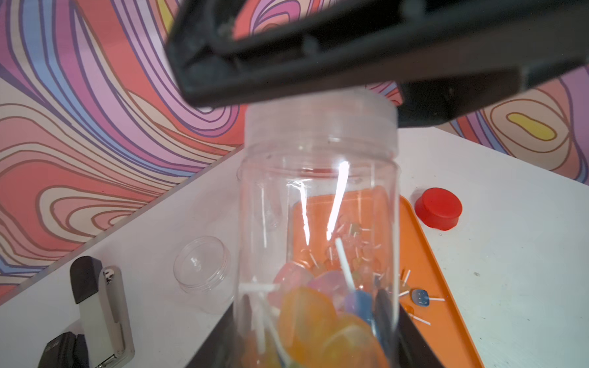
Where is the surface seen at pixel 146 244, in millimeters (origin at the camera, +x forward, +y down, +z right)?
(409, 102, -266)

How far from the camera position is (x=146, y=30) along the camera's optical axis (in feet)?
1.230

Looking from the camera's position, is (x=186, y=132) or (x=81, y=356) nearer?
(x=81, y=356)

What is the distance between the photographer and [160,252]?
395 mm

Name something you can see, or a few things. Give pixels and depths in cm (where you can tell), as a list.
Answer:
- clear jar (320,201)
- red lid (438,208): 37.2 cm

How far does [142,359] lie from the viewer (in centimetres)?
29.5

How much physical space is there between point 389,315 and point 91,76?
48.7 centimetres

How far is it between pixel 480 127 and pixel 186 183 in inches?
28.76

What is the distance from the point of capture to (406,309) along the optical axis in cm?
29.7

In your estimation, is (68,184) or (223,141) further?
(223,141)

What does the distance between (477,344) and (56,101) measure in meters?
0.661

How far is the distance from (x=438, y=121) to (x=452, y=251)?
1.097 ft

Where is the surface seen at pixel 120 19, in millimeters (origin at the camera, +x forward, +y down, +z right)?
(348, -236, -267)

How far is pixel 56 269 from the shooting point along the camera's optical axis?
388 millimetres

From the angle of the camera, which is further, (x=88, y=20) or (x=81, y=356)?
(x=88, y=20)

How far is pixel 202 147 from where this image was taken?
21.05 inches

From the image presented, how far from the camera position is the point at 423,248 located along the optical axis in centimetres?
35.4

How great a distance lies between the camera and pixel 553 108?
17.04 inches
